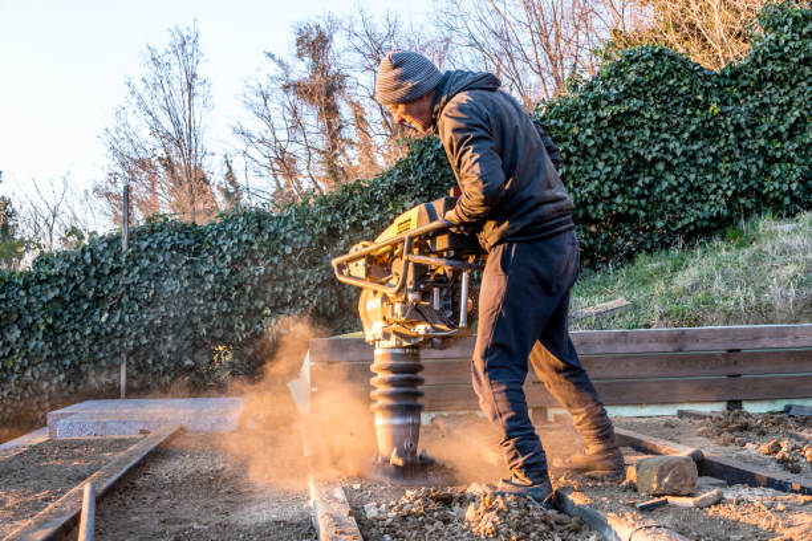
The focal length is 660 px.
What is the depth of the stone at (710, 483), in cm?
285.8
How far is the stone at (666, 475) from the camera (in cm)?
251.8
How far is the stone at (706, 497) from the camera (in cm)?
240.6
